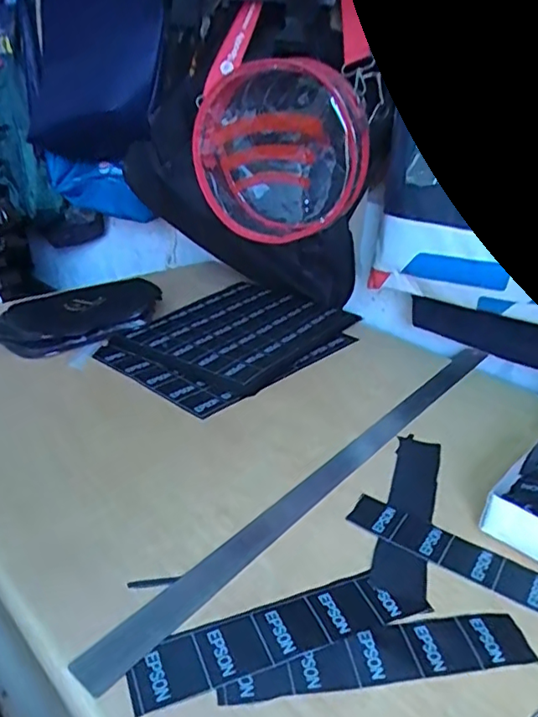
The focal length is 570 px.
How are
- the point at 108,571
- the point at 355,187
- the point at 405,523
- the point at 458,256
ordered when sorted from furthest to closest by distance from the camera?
the point at 355,187 → the point at 458,256 → the point at 405,523 → the point at 108,571

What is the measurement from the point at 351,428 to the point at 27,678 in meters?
0.55

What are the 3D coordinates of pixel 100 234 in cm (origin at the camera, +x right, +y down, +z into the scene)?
(-38.6, -28.6, 131.8)

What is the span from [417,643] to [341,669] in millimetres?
56

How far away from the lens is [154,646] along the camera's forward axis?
359 millimetres

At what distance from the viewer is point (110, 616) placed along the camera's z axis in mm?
377

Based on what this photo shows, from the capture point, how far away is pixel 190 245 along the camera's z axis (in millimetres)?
1157

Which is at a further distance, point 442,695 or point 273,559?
point 273,559

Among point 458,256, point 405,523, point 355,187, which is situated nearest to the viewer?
point 405,523

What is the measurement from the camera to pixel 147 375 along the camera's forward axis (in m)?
0.67

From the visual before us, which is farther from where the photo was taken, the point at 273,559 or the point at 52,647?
the point at 273,559

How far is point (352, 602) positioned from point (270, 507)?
0.361ft

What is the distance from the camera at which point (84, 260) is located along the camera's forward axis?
135.3cm

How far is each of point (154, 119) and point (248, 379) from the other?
390mm

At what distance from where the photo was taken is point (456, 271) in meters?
0.64

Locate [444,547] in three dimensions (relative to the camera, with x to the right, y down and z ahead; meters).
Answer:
(0.137, 0.148, 0.449)

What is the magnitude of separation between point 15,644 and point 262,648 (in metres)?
0.55

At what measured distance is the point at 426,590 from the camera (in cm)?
40.9

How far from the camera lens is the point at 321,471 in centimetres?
52.5

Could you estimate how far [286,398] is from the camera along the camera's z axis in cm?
63.6

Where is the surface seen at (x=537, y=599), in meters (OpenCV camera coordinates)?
(0.191, 0.171, 0.408)

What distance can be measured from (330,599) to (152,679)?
0.13m

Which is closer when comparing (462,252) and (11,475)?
(11,475)
